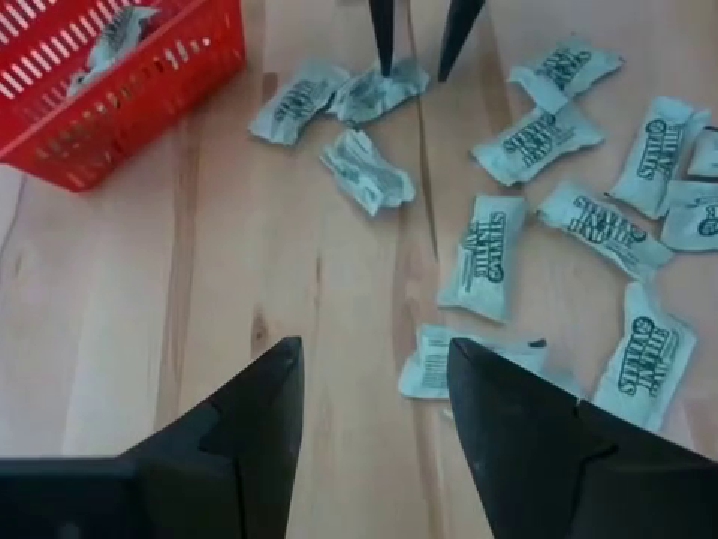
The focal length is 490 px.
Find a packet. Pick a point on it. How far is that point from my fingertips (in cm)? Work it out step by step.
Where the fingertips would meet: at (378, 358), depth ≈ 11.0 cm
Packet: at (646, 367), depth ≈ 18.6 cm
Ahead = object depth − fingertip depth = 18.6 − 11.0 = 7.6 cm
Right of the fingertips ≈ 11.1 cm
Down from the fingertips ≈ 1.7 cm
Distance = √(ahead² + right² + down²) = √(7.6² + 11.1² + 1.7²) = 13.6 cm
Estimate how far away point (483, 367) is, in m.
0.088
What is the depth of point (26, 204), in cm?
27.1
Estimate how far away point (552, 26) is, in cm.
25.8
